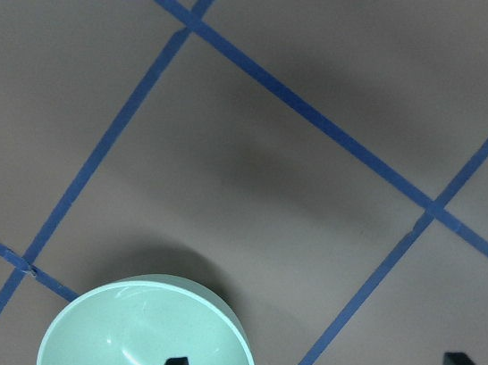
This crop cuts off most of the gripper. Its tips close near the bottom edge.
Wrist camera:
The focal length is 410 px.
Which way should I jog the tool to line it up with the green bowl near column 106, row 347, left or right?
left
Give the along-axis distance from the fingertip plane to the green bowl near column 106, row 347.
approximately 0.158 m
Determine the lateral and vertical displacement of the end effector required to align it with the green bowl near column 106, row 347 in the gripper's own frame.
left: 0.151 m, down: 0.065 m
